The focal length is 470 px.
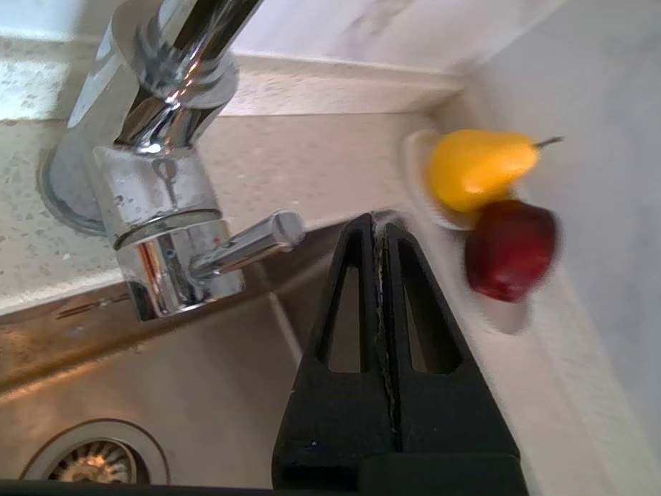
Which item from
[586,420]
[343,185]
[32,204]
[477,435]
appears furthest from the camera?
[586,420]

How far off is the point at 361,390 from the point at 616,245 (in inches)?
17.13

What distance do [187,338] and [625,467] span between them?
17.89 inches

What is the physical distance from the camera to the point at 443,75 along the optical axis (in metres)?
0.481

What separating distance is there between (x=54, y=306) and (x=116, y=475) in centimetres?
24.8

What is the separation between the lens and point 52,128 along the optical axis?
0.236 m

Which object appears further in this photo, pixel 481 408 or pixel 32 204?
pixel 32 204

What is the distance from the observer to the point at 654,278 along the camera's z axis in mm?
416

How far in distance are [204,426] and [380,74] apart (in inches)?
14.78

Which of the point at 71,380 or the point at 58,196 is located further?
the point at 71,380

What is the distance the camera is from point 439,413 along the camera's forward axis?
0.079 meters

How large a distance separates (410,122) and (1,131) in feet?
1.216

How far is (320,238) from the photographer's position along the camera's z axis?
41.2 centimetres

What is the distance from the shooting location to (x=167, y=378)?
45.8cm

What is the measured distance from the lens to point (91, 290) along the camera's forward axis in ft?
0.749

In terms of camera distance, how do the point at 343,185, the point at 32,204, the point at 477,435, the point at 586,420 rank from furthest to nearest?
the point at 586,420, the point at 343,185, the point at 32,204, the point at 477,435

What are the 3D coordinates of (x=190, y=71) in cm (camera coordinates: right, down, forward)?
(-4.9, -6.2, 16.3)

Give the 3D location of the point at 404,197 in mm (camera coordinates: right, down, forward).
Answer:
(68, -48, 438)

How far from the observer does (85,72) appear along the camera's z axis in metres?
0.219

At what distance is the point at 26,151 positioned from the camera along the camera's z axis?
0.225 m

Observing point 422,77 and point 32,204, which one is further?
point 422,77

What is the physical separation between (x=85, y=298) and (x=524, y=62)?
0.443 metres

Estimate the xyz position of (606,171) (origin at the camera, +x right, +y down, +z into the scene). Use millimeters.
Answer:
(253, -71, 429)
